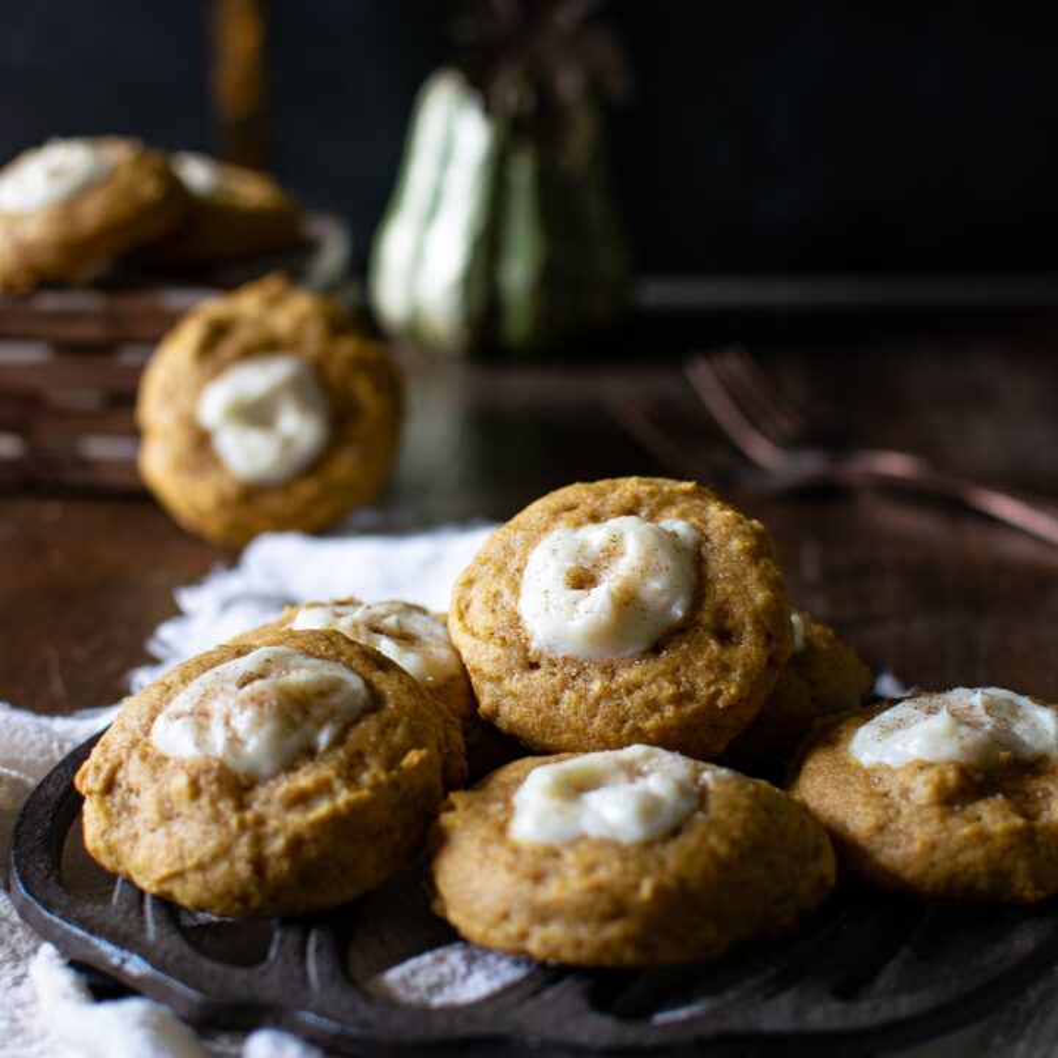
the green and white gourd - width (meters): 0.097
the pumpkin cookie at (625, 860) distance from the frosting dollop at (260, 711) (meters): 0.070
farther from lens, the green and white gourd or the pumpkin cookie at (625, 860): green and white gourd
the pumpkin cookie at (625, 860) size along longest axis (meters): 0.066
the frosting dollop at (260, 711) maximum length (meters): 0.039
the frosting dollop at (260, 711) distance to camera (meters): 0.427
